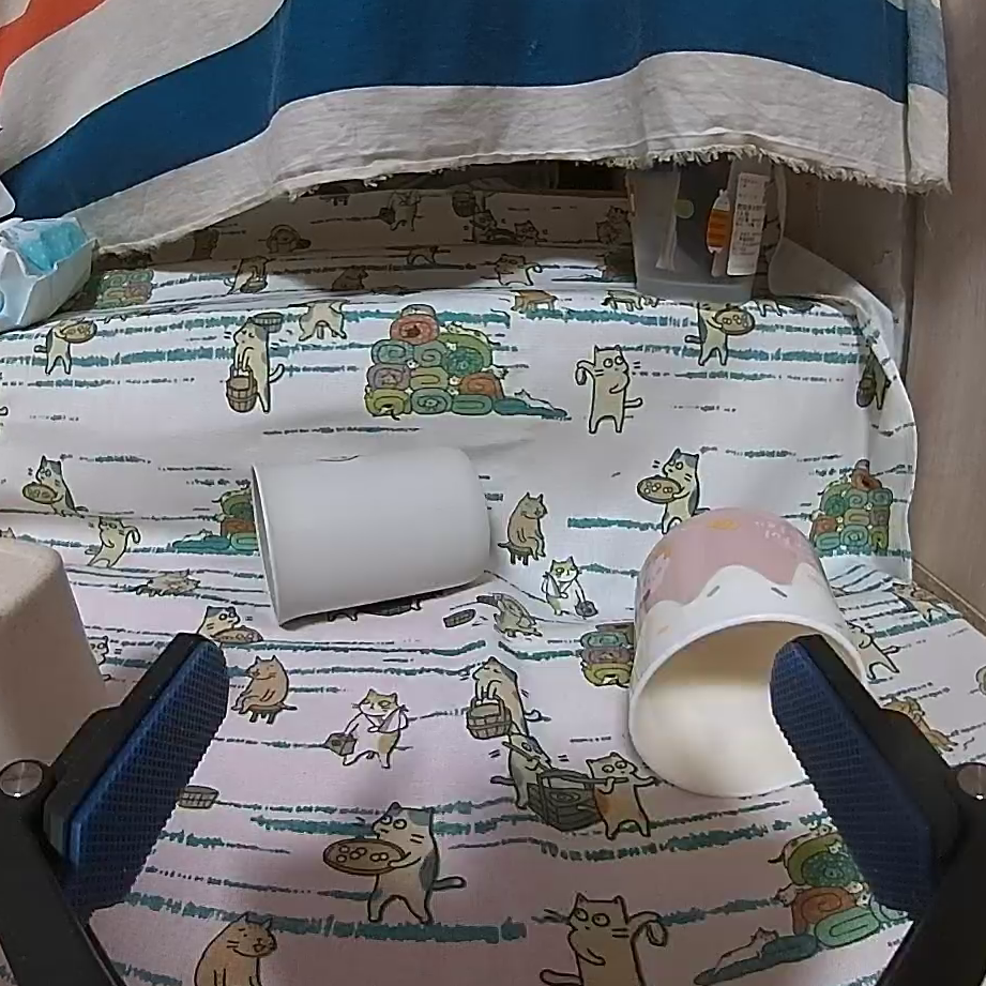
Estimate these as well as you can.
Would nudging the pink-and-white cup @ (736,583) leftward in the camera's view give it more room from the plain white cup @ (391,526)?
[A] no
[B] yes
A
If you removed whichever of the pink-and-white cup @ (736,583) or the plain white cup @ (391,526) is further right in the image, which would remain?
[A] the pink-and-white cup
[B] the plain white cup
B
